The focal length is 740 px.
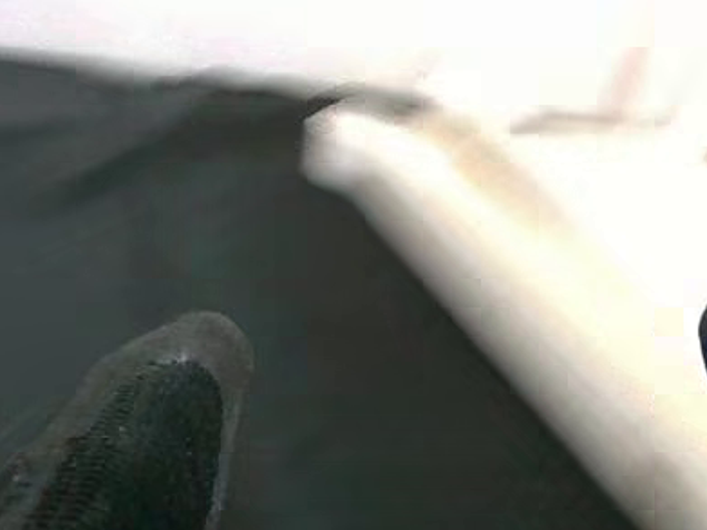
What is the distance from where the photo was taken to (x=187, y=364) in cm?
8.4

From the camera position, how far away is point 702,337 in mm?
97

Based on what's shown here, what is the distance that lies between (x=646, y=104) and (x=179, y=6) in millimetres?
478

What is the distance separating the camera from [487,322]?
38.5 centimetres

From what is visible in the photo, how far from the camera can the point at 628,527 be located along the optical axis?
29.4 centimetres

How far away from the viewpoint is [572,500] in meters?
0.302

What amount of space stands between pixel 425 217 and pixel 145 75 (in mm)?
282

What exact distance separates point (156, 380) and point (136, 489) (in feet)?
0.041

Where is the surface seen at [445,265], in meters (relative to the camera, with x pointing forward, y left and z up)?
(0.420, -0.053, 0.000)

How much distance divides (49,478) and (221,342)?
0.030 m

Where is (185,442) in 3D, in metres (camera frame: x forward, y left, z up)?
(0.079, 0.017, -0.018)

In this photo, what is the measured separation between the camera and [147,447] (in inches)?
2.86

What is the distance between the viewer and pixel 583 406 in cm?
32.5

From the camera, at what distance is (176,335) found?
3.51 inches

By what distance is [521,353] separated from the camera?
36.2cm

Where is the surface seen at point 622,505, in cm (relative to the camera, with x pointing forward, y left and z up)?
(30.0, -11.2, -10.1)
